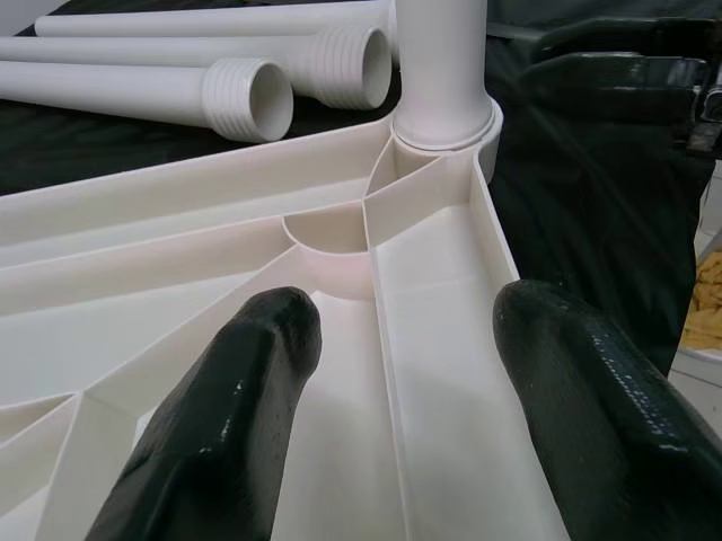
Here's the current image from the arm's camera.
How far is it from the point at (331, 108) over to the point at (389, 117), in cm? 7.8 centimeters
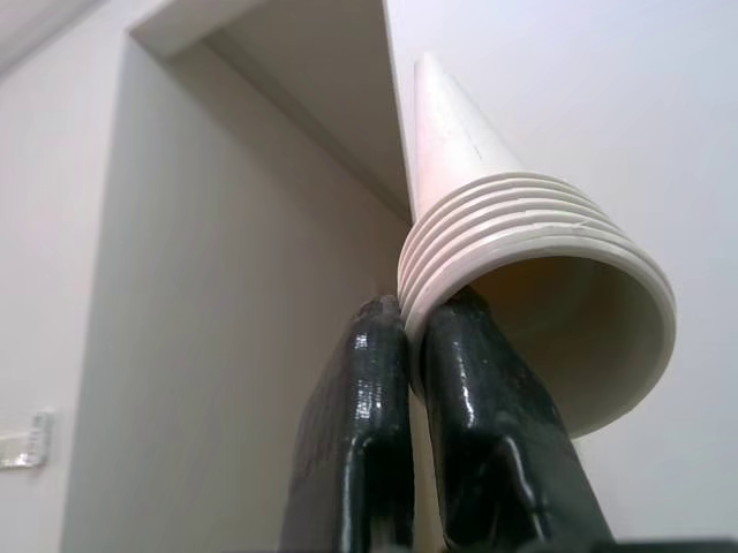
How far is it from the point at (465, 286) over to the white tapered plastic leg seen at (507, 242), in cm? 1.1 centimeters
